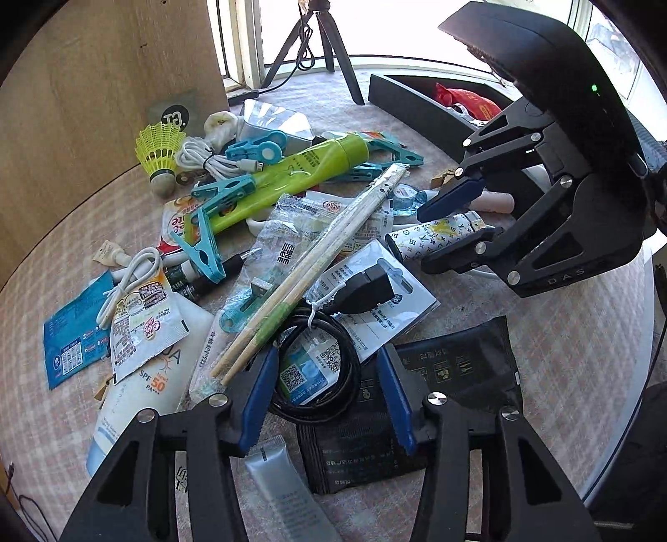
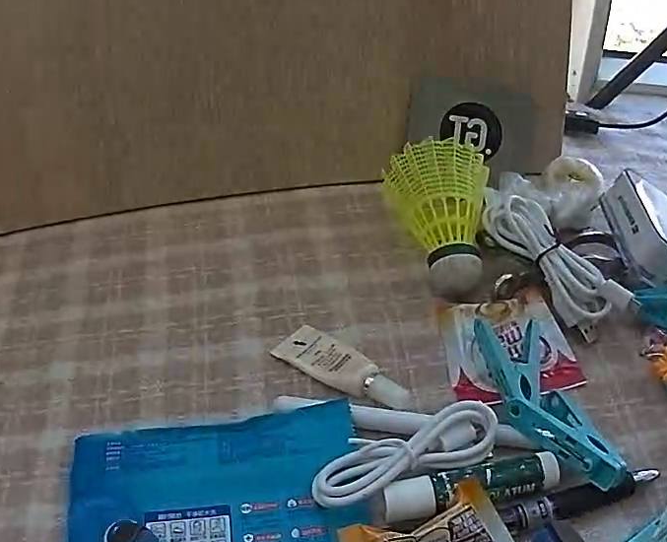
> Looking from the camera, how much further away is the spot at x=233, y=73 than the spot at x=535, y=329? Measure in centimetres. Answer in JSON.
{"result_cm": 7.1}
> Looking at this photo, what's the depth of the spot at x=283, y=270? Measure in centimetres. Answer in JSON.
{"result_cm": 32.2}
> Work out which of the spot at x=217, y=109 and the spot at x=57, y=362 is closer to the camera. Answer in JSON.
{"result": "spot at x=57, y=362"}
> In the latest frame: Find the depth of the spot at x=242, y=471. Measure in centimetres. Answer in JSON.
{"result_cm": 22.8}
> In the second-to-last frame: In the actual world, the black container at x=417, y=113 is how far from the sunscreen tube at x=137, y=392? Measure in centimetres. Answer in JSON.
{"result_cm": 36.7}
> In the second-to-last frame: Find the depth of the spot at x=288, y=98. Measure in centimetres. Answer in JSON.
{"result_cm": 30.6}
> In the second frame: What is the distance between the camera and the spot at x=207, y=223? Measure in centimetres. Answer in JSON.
{"result_cm": 35.7}
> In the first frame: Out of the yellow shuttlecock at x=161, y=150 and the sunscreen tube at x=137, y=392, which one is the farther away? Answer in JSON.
{"result": "yellow shuttlecock"}
